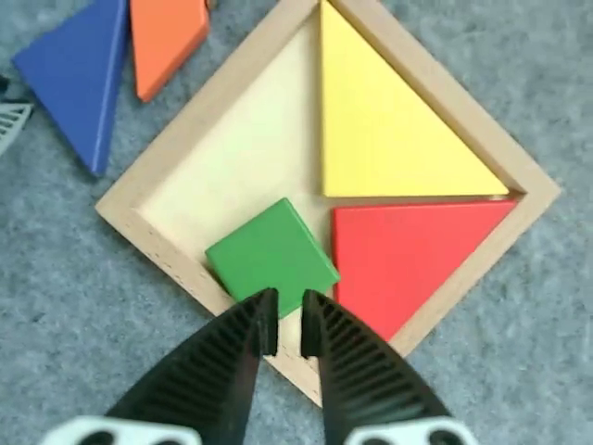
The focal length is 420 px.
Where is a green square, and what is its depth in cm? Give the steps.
Pixel: (271, 255)
Edge pixels: (230, 294), (314, 238)
Size in pixels = sqrt((314 - 230)^2 + (294 - 238)^2) = 101 px
Actual size ≈ 3.6 cm
Depth = focal length * actual size / size in pixels = 420 * 3.6 / 101 = 15.0 cm
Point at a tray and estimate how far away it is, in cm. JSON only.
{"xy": [454, 106], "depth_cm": 15.1}
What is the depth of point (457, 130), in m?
0.153
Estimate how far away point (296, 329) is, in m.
0.160
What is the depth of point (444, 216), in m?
0.154
